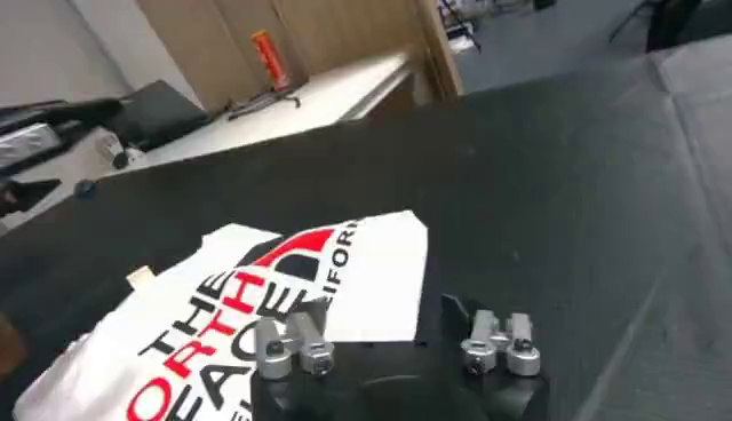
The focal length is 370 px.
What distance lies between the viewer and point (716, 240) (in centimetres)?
19.5

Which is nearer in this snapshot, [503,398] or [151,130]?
[503,398]

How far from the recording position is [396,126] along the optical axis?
1.808 feet

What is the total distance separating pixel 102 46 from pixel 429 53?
2.909 metres

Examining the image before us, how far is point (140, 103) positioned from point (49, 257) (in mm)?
850

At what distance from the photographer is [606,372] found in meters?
0.164

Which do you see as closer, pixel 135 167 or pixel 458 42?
pixel 135 167

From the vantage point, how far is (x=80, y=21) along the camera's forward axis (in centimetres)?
271.1

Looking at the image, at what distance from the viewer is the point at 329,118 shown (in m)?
0.811

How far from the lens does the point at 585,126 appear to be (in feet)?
1.119

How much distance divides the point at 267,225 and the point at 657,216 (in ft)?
1.197

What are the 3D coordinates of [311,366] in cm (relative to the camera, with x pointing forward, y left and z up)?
(12.6, 1.9, -5.1)

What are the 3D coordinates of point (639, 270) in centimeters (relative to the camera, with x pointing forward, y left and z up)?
(19.9, -14.6, -3.0)

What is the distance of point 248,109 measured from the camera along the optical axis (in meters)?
1.343

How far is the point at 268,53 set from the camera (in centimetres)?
136.2

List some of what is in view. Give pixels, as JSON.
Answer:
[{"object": "shirt", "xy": [287, 286]}]

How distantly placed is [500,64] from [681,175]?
11.561 feet

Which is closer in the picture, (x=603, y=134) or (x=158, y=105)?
(x=603, y=134)
